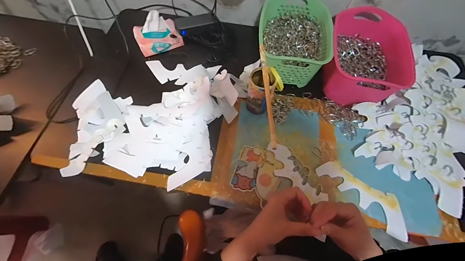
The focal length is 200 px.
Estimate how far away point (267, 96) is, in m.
0.44
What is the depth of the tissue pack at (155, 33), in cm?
63.0
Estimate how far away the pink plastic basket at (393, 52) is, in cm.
57.3
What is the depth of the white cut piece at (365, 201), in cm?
48.1
